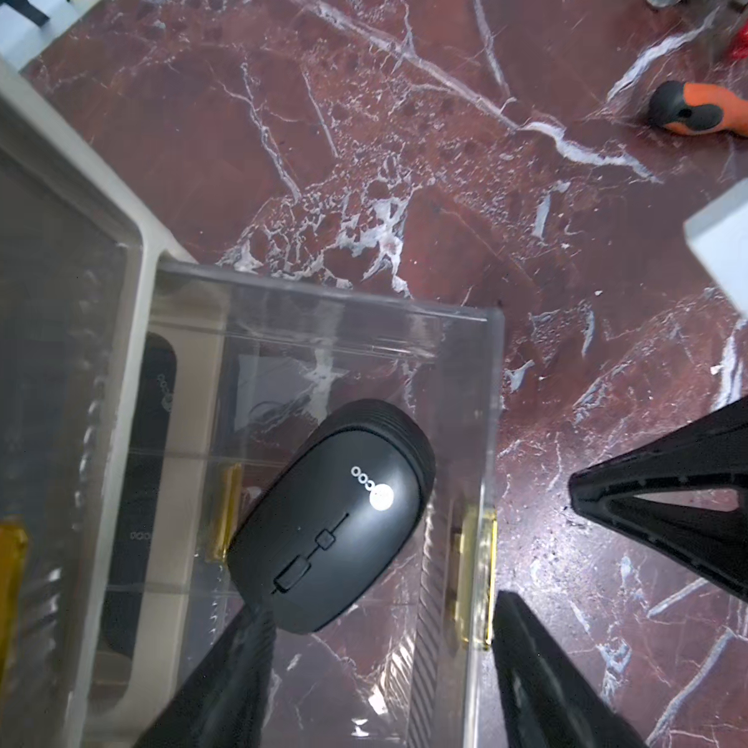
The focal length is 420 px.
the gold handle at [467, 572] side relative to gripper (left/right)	right
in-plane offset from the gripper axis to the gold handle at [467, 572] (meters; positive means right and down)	0.029, 0.032
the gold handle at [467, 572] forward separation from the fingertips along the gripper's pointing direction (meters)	0.035
